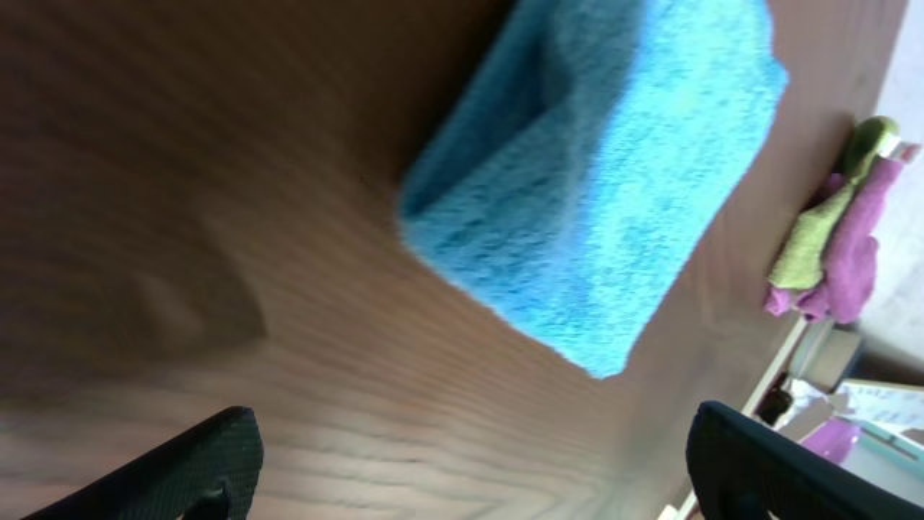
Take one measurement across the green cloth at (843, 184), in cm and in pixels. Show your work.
Actual size ≈ 19.8 cm
Edges: (788, 287), (880, 117)
Size in pixels = √((880 − 788)² + (287 − 117)²) = 193 px
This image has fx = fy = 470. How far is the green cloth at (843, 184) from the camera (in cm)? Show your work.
Distance = focal length × actual size ÷ size in pixels = 470 × 19.8 ÷ 193 = 48.2 cm
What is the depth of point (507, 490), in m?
0.281
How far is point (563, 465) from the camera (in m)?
0.335
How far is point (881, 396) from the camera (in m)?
1.251
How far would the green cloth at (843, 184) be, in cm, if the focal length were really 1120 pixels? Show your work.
Distance = focal length × actual size ÷ size in pixels = 1120 × 19.8 ÷ 193 = 114.9 cm
